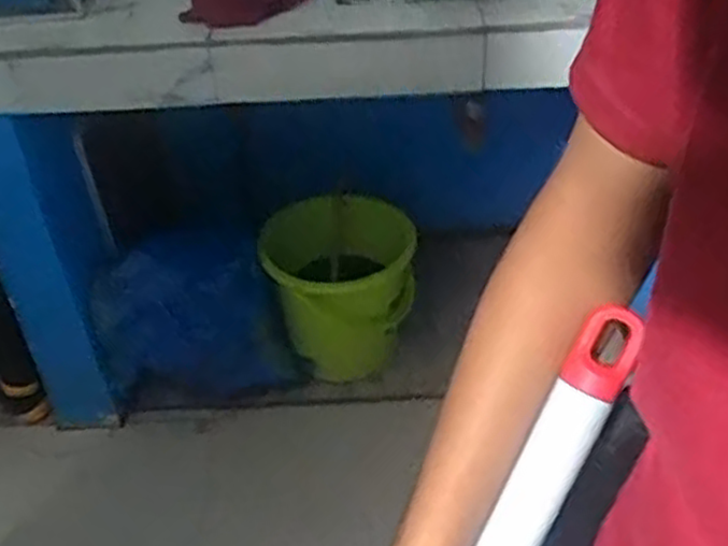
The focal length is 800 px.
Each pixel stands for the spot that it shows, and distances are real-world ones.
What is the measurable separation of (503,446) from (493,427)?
0.011 meters

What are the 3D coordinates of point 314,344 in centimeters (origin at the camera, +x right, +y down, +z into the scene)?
(-10.9, 15.8, 175.6)

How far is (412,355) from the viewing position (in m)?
1.744

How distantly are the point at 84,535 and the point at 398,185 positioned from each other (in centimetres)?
95.1

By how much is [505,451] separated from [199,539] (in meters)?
1.255

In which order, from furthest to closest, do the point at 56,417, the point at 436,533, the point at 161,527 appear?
the point at 56,417
the point at 161,527
the point at 436,533

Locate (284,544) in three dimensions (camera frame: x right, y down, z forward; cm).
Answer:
(-15.2, 51.8, 151.8)

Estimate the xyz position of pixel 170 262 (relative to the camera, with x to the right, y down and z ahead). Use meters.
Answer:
(-0.395, -0.021, 1.615)

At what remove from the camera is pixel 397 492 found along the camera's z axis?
1.540 meters

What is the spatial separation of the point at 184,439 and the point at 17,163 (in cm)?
68.6

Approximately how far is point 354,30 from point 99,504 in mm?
1042

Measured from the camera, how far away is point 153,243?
1.587 meters

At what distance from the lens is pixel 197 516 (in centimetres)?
157.1

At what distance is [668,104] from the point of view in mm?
343

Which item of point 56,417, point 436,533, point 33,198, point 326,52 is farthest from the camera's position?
point 56,417

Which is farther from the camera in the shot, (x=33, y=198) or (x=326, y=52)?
(x=33, y=198)

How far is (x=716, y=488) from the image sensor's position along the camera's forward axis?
34.3 cm

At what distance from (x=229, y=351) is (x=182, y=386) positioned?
0.406 feet

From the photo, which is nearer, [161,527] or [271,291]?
[161,527]

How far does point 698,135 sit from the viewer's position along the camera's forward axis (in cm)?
27.7

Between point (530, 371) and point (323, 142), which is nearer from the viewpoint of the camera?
point (530, 371)

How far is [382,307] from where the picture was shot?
1.618 meters

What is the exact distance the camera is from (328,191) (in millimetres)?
1749
